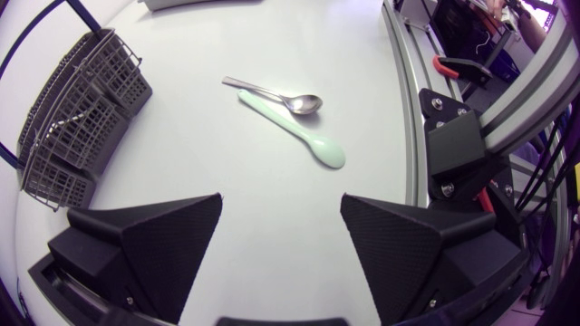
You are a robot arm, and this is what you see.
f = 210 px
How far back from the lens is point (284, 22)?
0.298 m.
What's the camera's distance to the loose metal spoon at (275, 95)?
0.226 m.
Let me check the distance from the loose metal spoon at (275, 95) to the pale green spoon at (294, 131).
0.051 m.
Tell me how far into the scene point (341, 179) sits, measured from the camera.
0.186 m.
